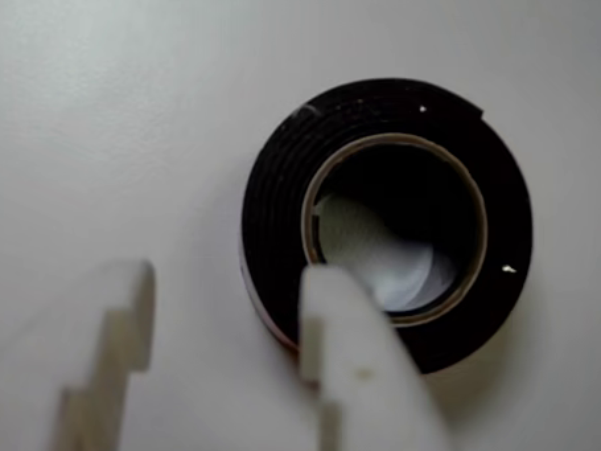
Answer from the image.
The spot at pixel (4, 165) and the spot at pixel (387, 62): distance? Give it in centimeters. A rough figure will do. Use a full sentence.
A string stretched from the spot at pixel (4, 165) to the spot at pixel (387, 62) would measure 25 cm.
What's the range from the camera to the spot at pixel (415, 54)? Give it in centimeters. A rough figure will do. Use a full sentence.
Relative to the camera, the spot at pixel (415, 54) sits at a depth of 22 cm.
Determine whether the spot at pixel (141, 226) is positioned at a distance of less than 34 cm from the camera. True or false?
True
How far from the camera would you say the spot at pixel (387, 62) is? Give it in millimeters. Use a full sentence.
The spot at pixel (387, 62) has a depth from the camera of 214 mm.
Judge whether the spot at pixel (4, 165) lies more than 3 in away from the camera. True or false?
True
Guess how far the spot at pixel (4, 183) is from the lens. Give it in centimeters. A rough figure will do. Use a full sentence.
The distance from the camera to the spot at pixel (4, 183) is 17 cm.
